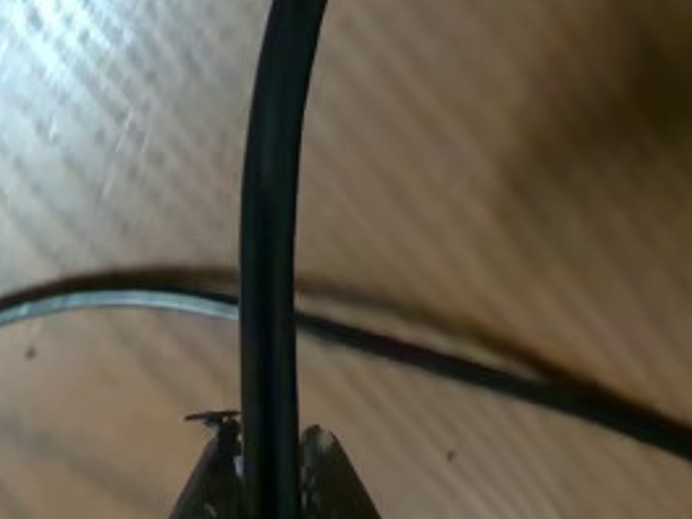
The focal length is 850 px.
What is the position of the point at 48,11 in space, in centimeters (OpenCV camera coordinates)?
(-4.6, -3.8, 12.4)

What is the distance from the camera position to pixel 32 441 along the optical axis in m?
0.19

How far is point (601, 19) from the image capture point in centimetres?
11.6

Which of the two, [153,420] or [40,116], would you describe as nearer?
[40,116]

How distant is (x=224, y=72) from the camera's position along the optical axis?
127 millimetres

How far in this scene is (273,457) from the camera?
0.08 m

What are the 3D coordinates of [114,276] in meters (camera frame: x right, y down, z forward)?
(-0.044, 0.003, 0.156)

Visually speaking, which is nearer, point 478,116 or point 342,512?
point 342,512

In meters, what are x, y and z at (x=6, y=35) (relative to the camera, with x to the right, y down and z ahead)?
(-0.054, -0.035, 0.128)

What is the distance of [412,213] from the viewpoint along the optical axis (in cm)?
13.9

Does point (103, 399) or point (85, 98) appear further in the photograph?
point (103, 399)

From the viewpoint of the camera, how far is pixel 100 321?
0.16 m

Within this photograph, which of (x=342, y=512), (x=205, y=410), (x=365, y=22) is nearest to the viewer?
(x=342, y=512)

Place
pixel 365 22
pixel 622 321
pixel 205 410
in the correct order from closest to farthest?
1. pixel 365 22
2. pixel 622 321
3. pixel 205 410

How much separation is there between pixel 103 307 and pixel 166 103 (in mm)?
49

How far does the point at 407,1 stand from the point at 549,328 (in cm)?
6.3

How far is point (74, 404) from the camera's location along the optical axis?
0.592ft

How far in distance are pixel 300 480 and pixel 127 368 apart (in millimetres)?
98

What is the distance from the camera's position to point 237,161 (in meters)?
0.14

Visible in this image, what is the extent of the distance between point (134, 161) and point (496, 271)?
6.3cm

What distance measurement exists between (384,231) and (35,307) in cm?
7.2

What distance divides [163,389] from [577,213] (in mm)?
89

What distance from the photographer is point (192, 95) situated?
0.428 ft
